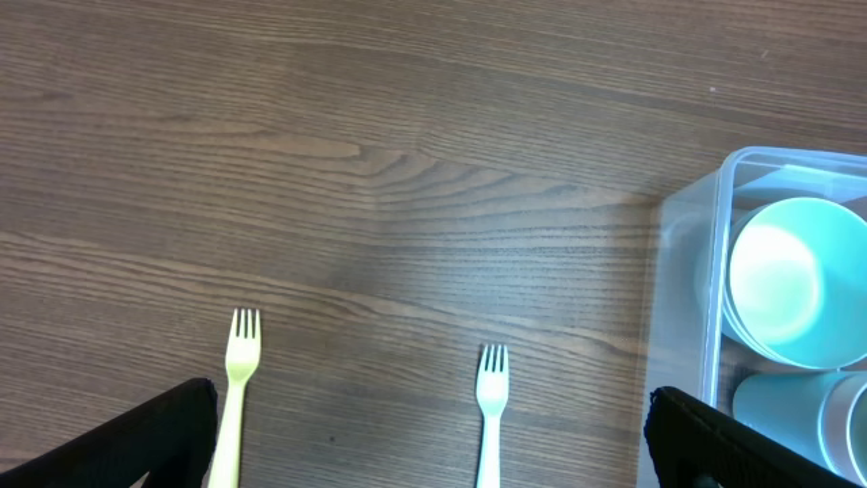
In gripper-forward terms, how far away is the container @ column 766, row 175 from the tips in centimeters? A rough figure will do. 22cm
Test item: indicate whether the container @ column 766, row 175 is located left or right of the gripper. right
